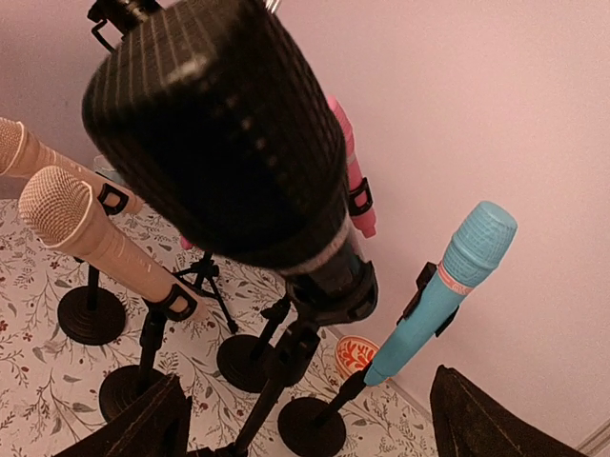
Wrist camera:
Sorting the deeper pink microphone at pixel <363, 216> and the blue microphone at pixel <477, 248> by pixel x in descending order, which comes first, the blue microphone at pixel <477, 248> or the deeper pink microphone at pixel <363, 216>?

the blue microphone

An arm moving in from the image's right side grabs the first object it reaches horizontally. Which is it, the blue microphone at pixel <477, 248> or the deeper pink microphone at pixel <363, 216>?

the blue microphone

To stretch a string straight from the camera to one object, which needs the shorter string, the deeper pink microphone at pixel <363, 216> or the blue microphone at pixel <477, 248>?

the blue microphone

